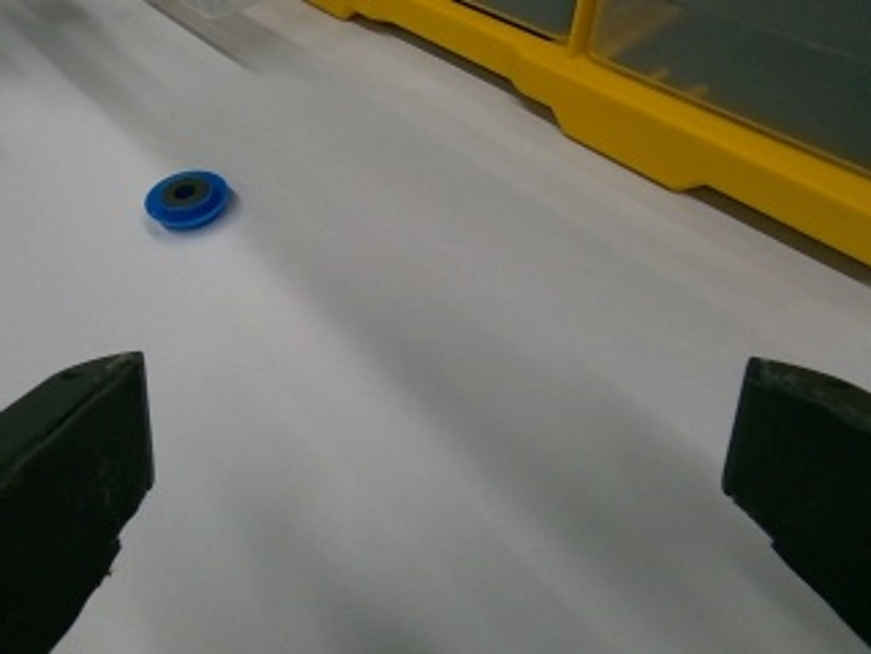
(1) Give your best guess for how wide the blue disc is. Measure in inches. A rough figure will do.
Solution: 1 inch
